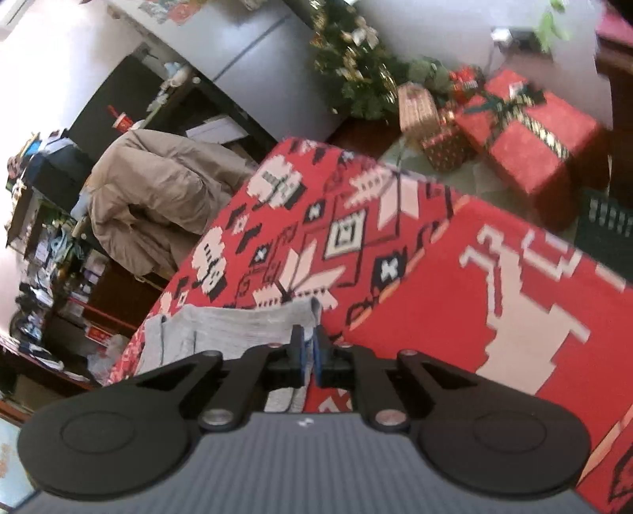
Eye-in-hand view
Comparing the point at [303, 178] and the point at [477, 382], the smaller distance from the camera belongs to the point at [477, 382].
Comparing the point at [106, 344] and the point at [217, 294], the smaller distance from the camera belongs to the point at [217, 294].
Comparing the point at [288, 125] and the point at [394, 205], the smaller distance from the camera belongs to the point at [394, 205].
In camera coordinates, the point at [463, 401] has a depth of 56 millimetres.
